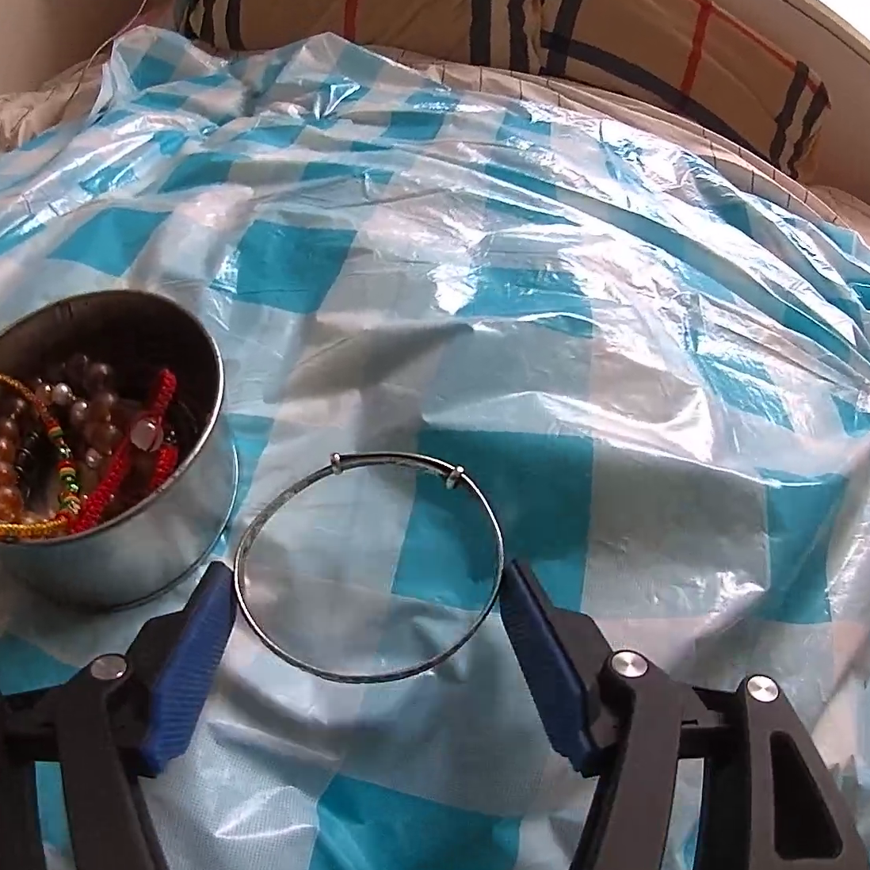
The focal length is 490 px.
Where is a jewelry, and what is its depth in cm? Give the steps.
Position in the image: (455, 478)
Edge pixels: (267, 647), (480, 490)
Size in the image = sqrt((480 - 267)^2 + (647 - 490)^2) = 265 px
Physical size ≈ 7.8 cm
Distance from the camera = focal length * physical size / size in the image = 490 * 7.8 / 265 = 14.4 cm
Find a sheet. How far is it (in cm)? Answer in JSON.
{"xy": [728, 435], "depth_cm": 14.0}
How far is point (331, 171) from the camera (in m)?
0.26
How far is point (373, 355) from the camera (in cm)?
18.0
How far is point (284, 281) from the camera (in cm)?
21.1
